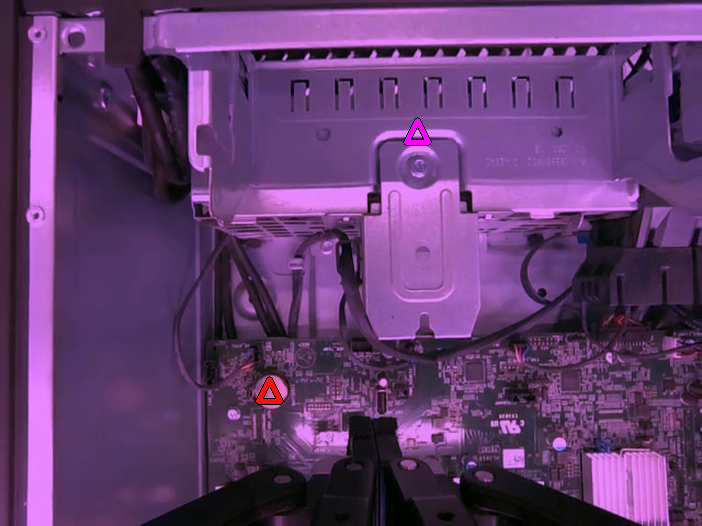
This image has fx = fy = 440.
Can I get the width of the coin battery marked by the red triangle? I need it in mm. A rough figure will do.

I'd say 21 mm.

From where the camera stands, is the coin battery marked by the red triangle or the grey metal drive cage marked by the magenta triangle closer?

the grey metal drive cage

